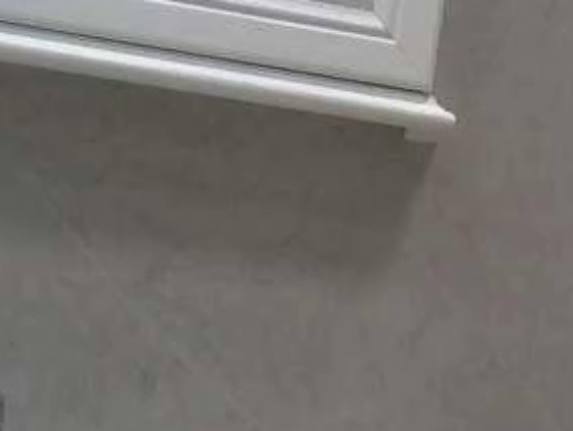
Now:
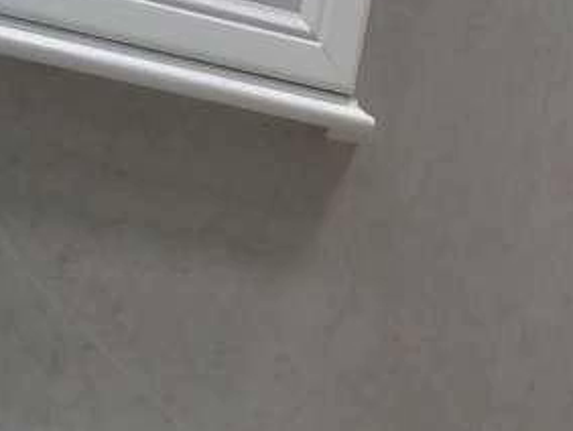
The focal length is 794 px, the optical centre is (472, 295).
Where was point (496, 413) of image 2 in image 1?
out of view
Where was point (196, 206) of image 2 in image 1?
[276, 216]
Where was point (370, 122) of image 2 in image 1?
[450, 120]
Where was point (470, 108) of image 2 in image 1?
[550, 100]
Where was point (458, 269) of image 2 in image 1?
[545, 268]
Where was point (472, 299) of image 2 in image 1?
[561, 299]
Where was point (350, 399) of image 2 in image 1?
[440, 407]
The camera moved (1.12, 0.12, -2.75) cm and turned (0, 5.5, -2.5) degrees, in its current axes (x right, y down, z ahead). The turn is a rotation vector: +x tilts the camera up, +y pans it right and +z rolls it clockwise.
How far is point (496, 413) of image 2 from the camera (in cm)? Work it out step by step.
Same point in image 1: out of view, so can't triangulate
Depth ≈ 76.7 cm
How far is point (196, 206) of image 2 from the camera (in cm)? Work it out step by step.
Same point in image 1: (276, 216)
Lens distortion: small
With the camera's turn undone = (276, 216) rotated by (0, -5.5, 2.5) degrees = (197, 203)
Parallax in y = 203 - 206 = -3 px, too small to triangulate
Depth ≈ 68.2 cm
